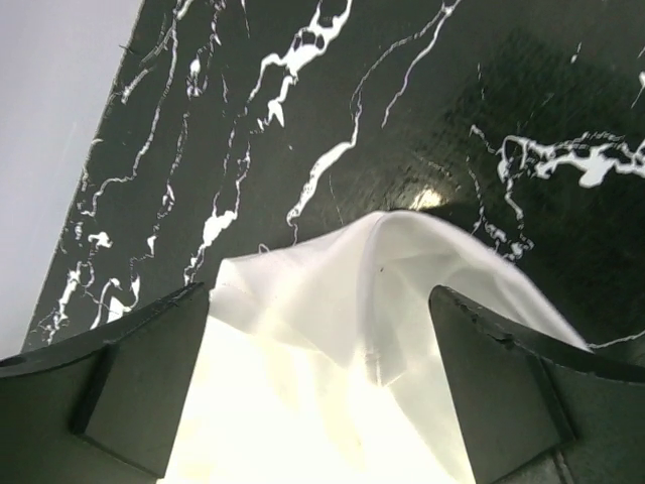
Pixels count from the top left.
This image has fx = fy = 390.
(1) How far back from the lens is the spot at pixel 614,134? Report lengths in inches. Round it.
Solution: Approximately 5 inches
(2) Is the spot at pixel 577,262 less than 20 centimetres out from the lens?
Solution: Yes
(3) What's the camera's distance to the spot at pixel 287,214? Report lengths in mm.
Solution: Approximately 191 millimetres
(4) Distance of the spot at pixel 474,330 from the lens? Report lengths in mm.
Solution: Approximately 107 millimetres
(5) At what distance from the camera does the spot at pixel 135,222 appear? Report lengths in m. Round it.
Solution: Approximately 0.24 metres
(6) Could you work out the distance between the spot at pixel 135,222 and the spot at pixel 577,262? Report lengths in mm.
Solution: Approximately 232 millimetres
